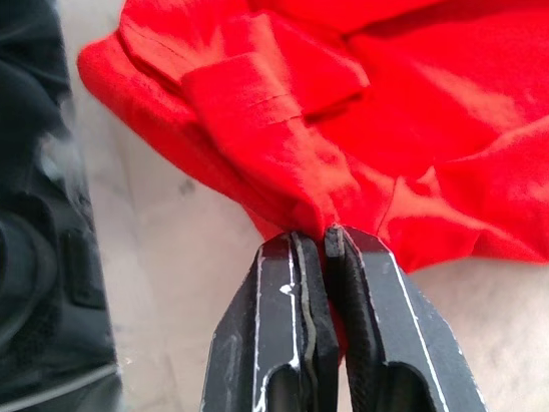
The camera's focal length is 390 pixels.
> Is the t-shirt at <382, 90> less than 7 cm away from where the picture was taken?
No.
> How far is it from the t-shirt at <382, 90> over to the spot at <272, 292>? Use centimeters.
11.2 cm.
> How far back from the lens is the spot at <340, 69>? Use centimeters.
14.7 cm.
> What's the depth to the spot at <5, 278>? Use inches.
8.7 in.
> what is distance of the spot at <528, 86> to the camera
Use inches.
5.9 in.
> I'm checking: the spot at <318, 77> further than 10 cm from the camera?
Yes.
